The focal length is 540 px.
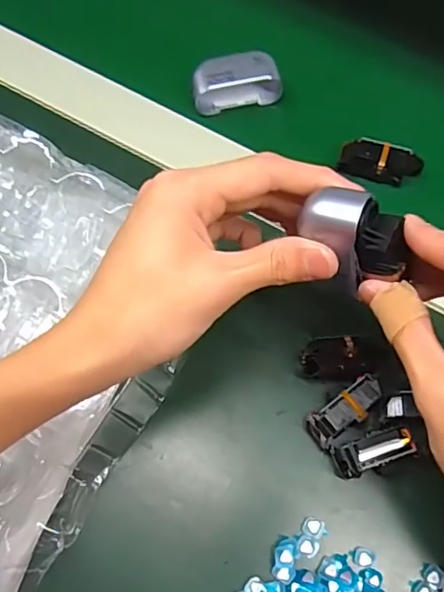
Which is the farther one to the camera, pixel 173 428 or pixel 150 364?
pixel 173 428

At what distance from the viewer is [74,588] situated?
0.28 metres

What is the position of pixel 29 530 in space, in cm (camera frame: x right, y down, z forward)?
(-10.8, 13.1, 28.5)

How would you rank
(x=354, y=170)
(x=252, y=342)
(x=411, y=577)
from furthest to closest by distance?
1. (x=354, y=170)
2. (x=252, y=342)
3. (x=411, y=577)

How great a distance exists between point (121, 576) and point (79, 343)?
14.4 cm

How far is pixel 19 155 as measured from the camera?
38.8cm

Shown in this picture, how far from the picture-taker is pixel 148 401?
315 mm

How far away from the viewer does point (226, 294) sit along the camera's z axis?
24.1cm

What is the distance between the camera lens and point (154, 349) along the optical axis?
9.18 inches

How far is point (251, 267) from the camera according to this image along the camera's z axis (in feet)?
0.79

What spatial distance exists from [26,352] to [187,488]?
0.13 m

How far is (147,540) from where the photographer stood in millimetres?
291

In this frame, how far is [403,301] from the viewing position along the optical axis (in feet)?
0.77

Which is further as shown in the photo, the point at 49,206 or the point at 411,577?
the point at 49,206

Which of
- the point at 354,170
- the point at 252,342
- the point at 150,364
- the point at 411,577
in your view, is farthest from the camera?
the point at 354,170

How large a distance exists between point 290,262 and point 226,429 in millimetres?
129

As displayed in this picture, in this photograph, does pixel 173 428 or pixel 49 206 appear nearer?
pixel 173 428

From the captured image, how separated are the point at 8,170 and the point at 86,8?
17.72 inches

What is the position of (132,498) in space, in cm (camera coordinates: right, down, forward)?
(-5.3, 11.9, 30.0)

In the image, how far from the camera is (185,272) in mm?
232

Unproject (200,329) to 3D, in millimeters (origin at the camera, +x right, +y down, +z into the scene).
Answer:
(-9, 16, 242)

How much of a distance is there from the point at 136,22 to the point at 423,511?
0.69 metres

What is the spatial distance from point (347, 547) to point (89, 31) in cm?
68.9
